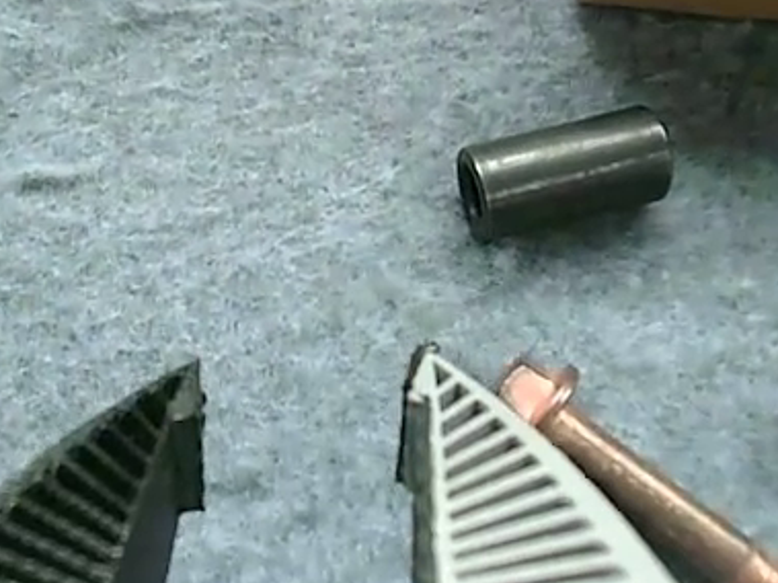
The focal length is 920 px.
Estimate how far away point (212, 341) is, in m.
0.17
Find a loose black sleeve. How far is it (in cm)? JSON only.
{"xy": [565, 171], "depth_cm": 16.3}
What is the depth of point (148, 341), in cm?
17.5
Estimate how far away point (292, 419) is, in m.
0.17
